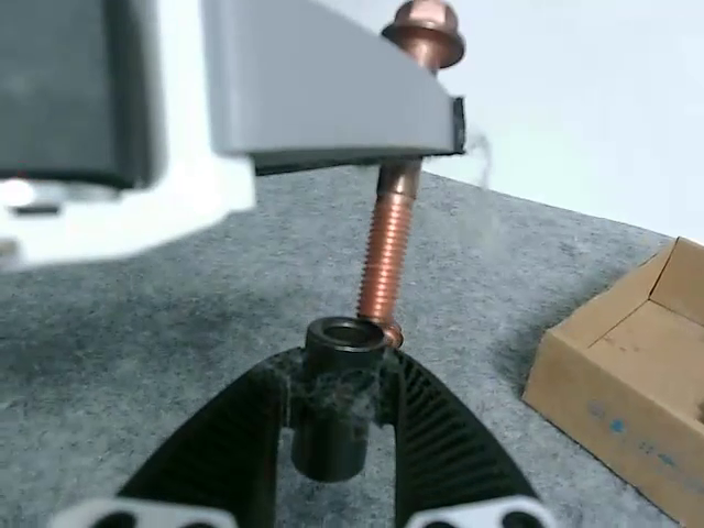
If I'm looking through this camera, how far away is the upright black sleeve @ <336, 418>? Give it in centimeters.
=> 10.6 centimeters
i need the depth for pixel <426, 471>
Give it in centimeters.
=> 8.7 centimeters
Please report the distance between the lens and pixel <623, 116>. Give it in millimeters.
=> 405 millimeters
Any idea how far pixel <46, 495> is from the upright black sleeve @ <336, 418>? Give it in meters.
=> 0.182 meters
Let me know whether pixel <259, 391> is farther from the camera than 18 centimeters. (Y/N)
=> N
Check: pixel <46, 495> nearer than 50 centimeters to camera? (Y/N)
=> Y
